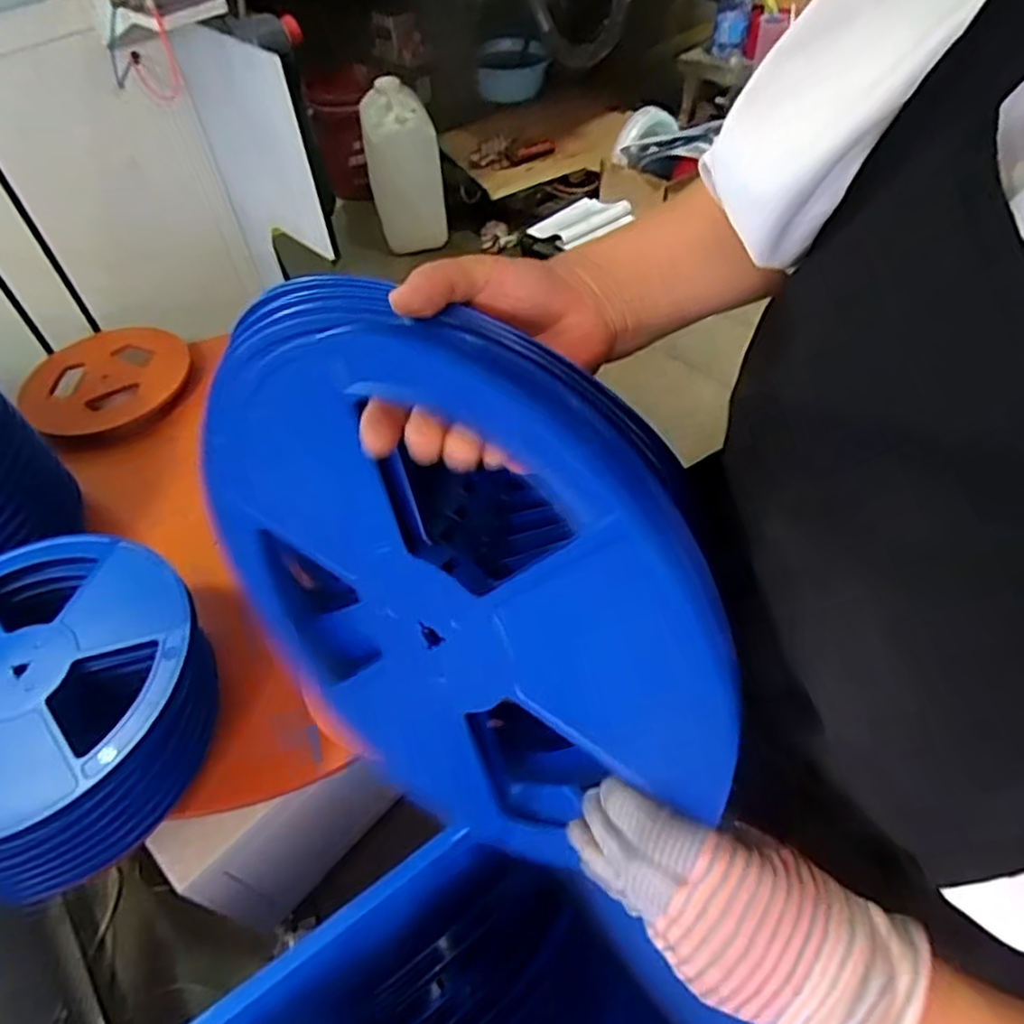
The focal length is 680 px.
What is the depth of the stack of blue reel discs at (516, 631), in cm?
37.9
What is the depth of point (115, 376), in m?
1.167
